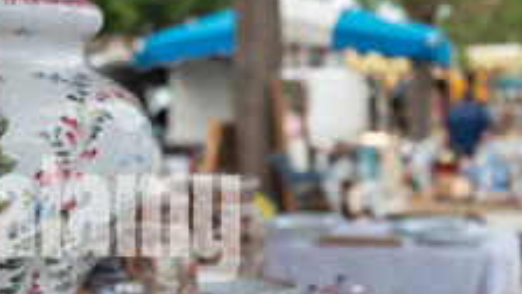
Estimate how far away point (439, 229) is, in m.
4.359
